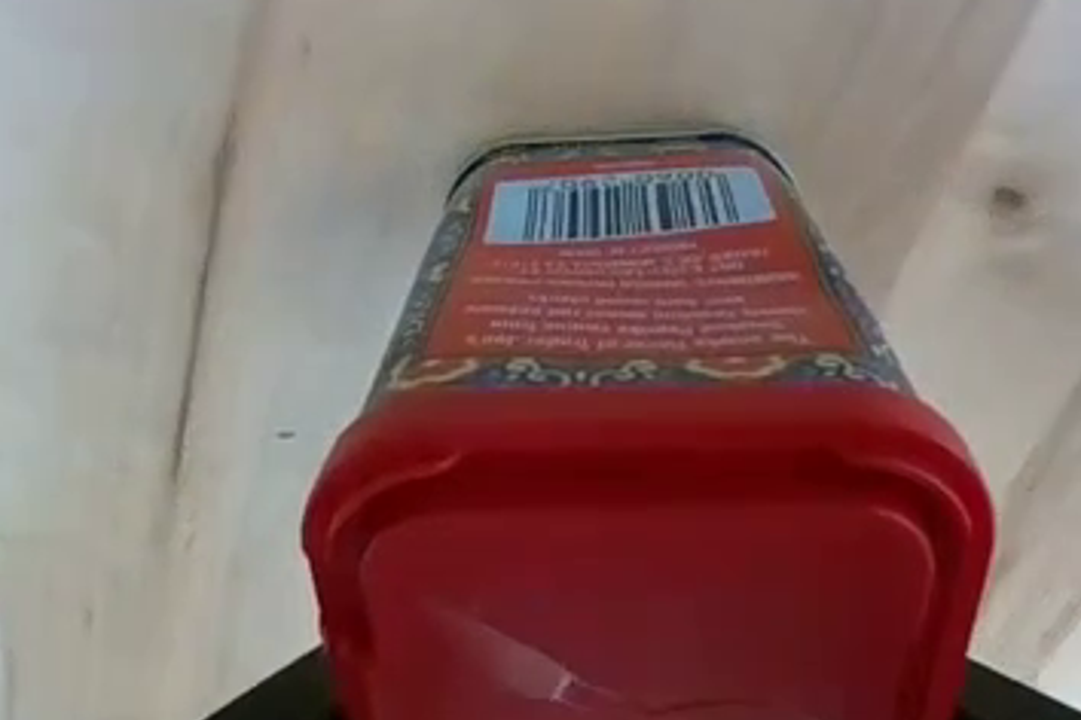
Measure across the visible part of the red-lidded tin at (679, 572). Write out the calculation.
Actual size ≈ 4.6 cm
Edge pixels: (314, 588), (991, 560)
Size in the image = √((991 - 314)² + (588 - 560)²) = 678 px
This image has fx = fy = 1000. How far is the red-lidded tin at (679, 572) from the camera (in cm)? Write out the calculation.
Depth = focal length · actual size / size in the image = 1000 · 4.6 / 678 = 6.8 cm
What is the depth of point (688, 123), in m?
0.130
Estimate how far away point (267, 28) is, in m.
0.126
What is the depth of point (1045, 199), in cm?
13.3
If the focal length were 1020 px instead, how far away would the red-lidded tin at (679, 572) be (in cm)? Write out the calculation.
Depth = focal length · actual size / size in the image = 1020 · 4.6 / 678 = 6.9 cm
